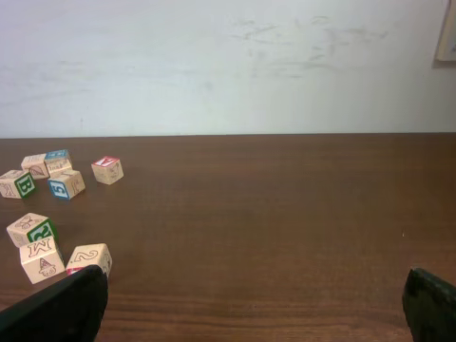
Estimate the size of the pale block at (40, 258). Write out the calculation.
Actual span ≈ 3.9 cm
Opposite edges: (34, 242), (48, 278)
Span in the image = √((48 − 34)² + (278 − 242)²) = 39 px
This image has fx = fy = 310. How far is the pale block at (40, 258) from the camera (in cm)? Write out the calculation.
Depth = focal length × actual span ÷ span in the image = 310 × 3.9 ÷ 39 = 31.0 cm
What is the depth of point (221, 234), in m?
0.37
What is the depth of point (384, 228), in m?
0.37
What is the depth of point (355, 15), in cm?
52.3
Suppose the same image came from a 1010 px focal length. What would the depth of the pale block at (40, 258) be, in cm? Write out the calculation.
Depth = focal length × actual span ÷ span in the image = 1010 × 3.9 ÷ 39 = 101.0 cm
